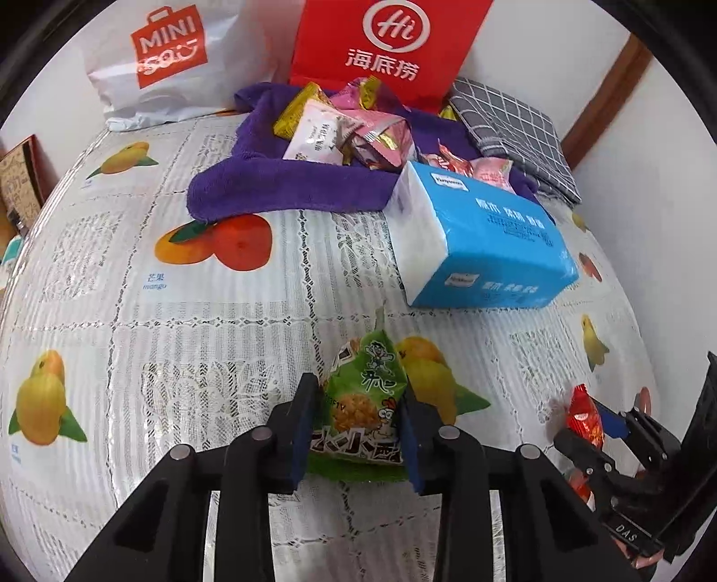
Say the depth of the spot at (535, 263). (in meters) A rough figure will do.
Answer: Estimated at 0.16 m.
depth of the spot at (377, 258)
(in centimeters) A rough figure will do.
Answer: The depth is 19 cm.
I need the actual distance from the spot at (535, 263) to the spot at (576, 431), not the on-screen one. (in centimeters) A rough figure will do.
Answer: ~12 cm
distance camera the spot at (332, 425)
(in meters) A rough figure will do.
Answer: Looks like 0.10 m.
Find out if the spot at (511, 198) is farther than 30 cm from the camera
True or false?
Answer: false
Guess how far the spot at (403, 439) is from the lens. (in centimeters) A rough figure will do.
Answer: 9 cm from the camera.
